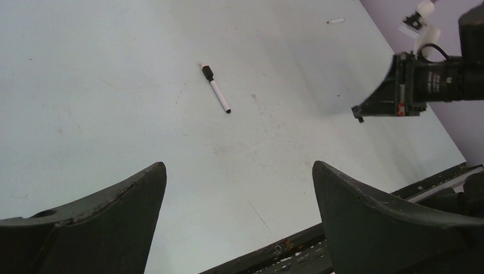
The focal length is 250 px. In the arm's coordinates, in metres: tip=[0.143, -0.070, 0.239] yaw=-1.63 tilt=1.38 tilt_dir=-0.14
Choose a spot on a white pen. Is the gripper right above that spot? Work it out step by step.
White pen: at (205, 68)
Going straight down, the gripper lands at: (182, 223)
Gap right in the image ≈ 0.012 m
Gap up in the image ≈ 0.281 m
Image right, in the arm's axes = (cos(yaw), sin(yaw)) = (cos(-1.63), sin(-1.63)) = (-0.059, -0.998)
Image up, in the arm's axes = (-sin(yaw), cos(yaw)) = (0.998, -0.059)
Move = gap right * image right + gap up * image up = 0.012 * (-0.059, -0.998) + 0.281 * (0.998, -0.059) = (0.280, -0.029) m
New position = tip + move = (0.143, -0.070) + (0.280, -0.029) = (0.423, -0.099) m
Distance to move = sqrt(0.280^2 + (-0.029)^2) = 0.281 m
Lined up (within 0.02 m)? 0.281 >= 0.02, so no
